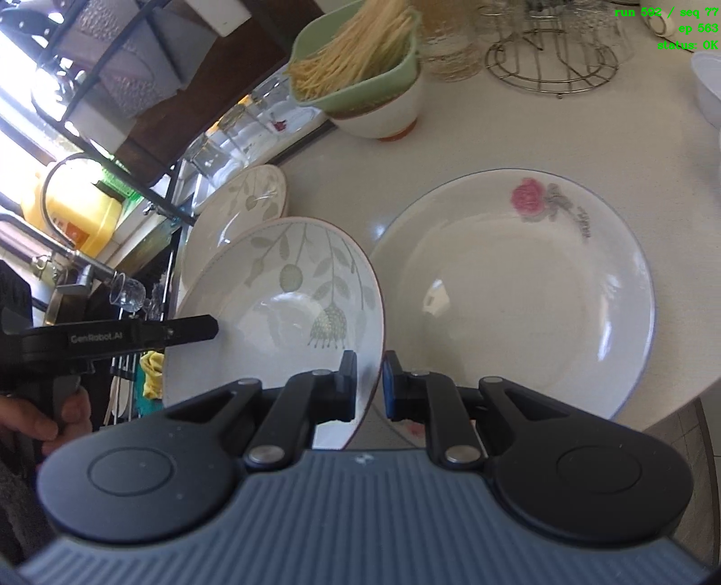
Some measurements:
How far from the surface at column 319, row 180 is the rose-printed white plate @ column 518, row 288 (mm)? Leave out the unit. 260
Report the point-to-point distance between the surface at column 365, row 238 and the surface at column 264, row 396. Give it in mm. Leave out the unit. 234
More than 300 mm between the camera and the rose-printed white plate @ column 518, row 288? Nope.
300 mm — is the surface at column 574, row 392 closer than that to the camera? Yep.
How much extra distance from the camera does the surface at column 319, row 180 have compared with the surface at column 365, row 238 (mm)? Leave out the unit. 70
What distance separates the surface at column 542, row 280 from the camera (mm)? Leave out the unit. 208
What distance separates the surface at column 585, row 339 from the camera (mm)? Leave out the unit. 175
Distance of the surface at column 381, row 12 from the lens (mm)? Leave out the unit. 219
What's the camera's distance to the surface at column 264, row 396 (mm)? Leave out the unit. 86
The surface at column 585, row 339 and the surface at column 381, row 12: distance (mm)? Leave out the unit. 302
